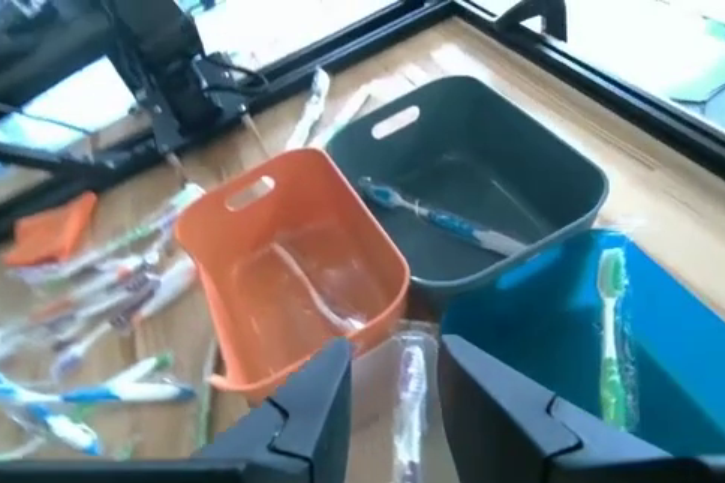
In this photo, the way the toothbrush at x=381, y=194 must go, left or right, to reach the teal bin at x=721, y=404 is right.
Compared with the teal bin at x=721, y=404, the toothbrush at x=381, y=194 is, in distance from the camera, farther.
The way the teal bin at x=721, y=404 must go, vertically in the frame, to land at the toothbrush at x=381, y=194 is up.
